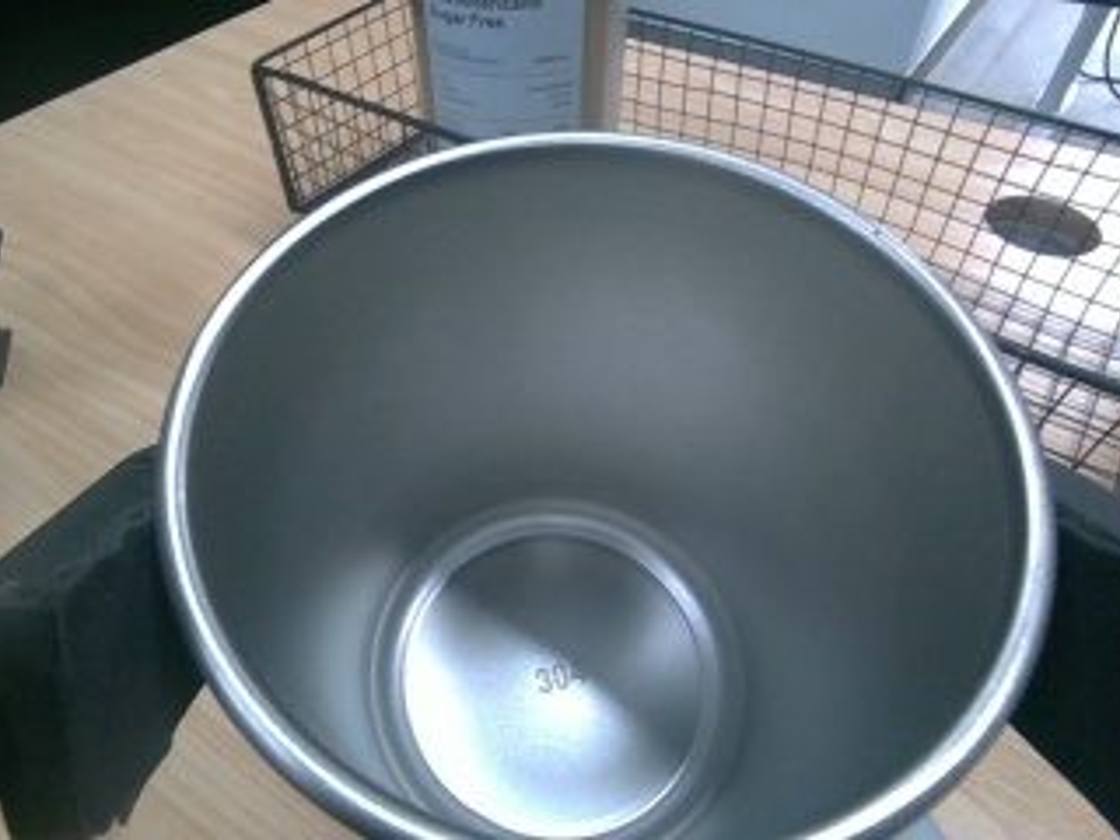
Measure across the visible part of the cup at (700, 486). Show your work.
Actual size ~ 7.9 cm
Edge pixels: (159, 486), (1044, 486)
Apparent size = 1044 - 159 = 885 px
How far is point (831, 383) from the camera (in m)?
0.090
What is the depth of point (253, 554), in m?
0.079
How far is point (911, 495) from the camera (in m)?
0.082
